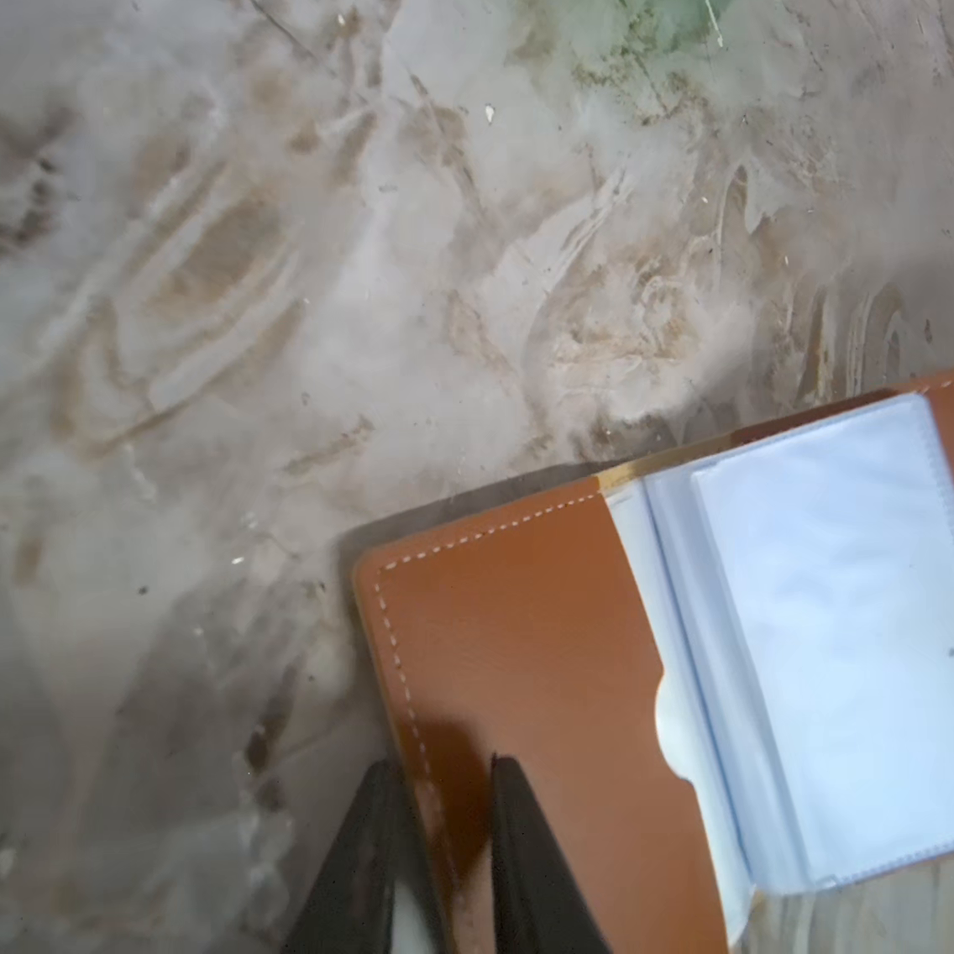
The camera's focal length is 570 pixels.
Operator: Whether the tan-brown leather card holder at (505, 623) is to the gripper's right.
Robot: yes
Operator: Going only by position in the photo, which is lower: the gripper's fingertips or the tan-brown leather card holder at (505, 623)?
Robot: the gripper's fingertips
